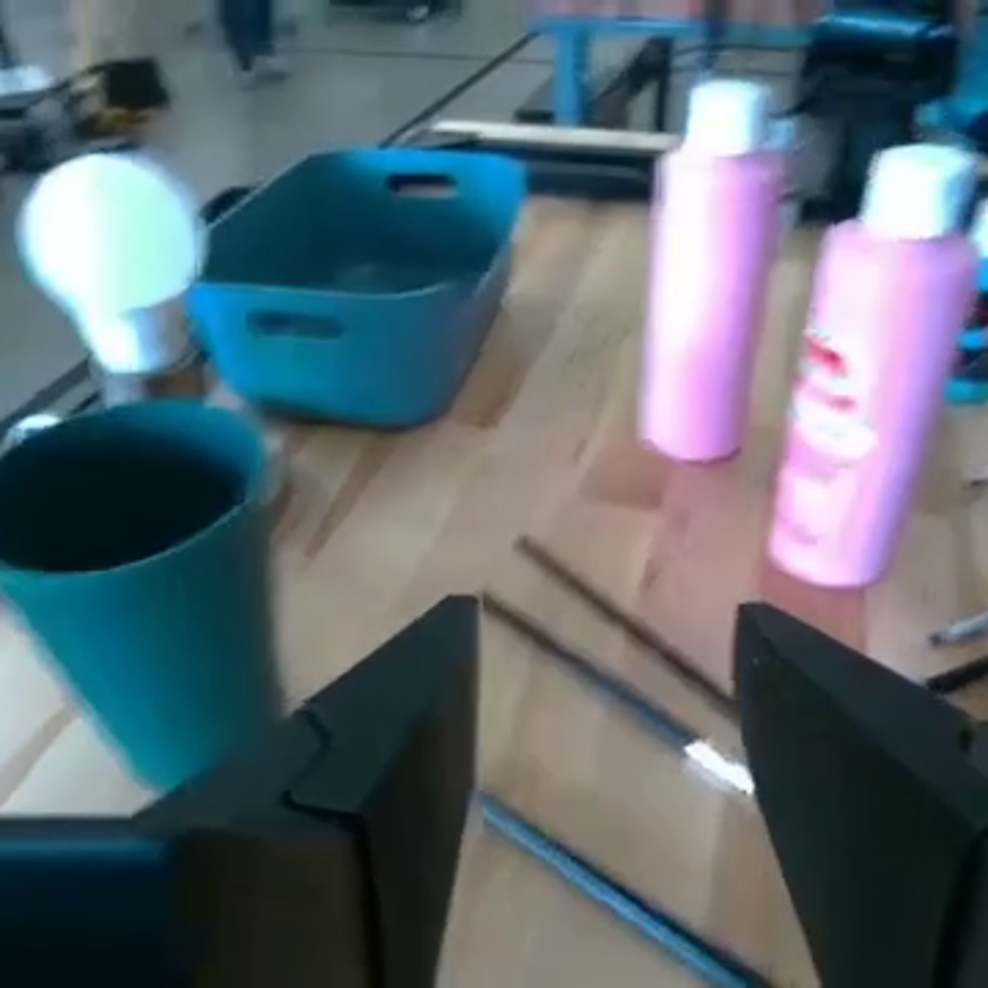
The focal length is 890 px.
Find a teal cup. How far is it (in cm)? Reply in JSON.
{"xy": [108, 531], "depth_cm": 28.2}
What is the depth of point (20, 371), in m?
2.275
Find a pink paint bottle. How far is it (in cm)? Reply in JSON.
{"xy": [896, 278], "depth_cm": 27.3}
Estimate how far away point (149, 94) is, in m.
4.125
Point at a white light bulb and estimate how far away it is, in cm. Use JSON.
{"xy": [108, 234], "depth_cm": 30.3}
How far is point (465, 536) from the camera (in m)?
0.382
